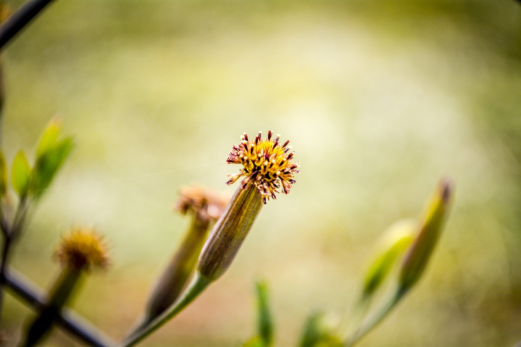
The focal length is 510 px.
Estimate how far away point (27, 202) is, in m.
0.103
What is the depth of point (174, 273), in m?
0.105
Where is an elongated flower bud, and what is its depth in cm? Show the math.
Location: (247, 198)
Opposite edges: (206, 278), (279, 135)
Span in the image = sqrt((279 - 206)^2 + (278 - 135)^2) = 161 px
True span: about 2.7 cm
Distance = focal length * true span / span in the image = 510 * 2.7 / 161 = 8.6 cm
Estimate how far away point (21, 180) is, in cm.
10.0
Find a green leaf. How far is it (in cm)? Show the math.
Location: (264, 314)
Opposite edges: (260, 281), (267, 345)
Span in the image = sqrt((267 - 260)^2 + (345 - 281)^2) = 64 px
True span: about 1.3 cm
Distance = focal length * true span / span in the image = 510 * 1.3 / 64 = 10.4 cm
